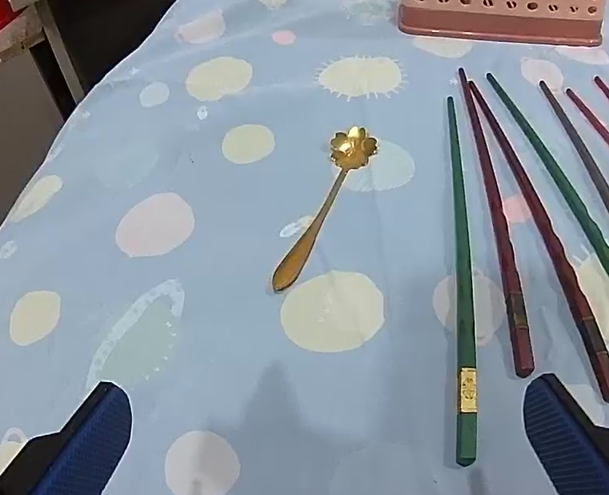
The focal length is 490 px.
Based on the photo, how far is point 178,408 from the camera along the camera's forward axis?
0.645 ft

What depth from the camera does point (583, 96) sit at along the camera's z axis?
306mm

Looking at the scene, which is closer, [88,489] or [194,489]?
[88,489]

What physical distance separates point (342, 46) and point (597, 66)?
0.692ft

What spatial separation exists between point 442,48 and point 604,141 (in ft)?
0.496

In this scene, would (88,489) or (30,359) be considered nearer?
(88,489)

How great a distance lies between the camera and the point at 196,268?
0.811 feet

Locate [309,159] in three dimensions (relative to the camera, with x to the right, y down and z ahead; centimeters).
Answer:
(0.3, -5.2, 29.3)

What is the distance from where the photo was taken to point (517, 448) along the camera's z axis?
0.169m

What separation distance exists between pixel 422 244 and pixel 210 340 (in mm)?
113

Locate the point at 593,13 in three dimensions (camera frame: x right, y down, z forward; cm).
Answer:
(24.6, -20.1, 33.5)

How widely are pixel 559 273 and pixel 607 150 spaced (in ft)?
0.380

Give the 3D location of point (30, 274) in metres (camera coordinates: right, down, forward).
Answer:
(-0.159, 0.016, 0.254)

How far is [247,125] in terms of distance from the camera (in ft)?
1.053

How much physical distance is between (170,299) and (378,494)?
5.25 inches

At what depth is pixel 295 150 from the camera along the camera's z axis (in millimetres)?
300

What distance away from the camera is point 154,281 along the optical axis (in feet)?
0.797

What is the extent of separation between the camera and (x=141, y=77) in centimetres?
37.8

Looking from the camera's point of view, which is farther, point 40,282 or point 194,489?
point 40,282

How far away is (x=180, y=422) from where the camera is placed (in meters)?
0.192

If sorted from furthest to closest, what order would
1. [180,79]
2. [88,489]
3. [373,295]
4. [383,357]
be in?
[180,79] > [373,295] > [383,357] > [88,489]

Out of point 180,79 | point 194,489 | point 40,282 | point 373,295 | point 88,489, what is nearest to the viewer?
point 88,489

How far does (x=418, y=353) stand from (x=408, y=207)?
0.287 ft
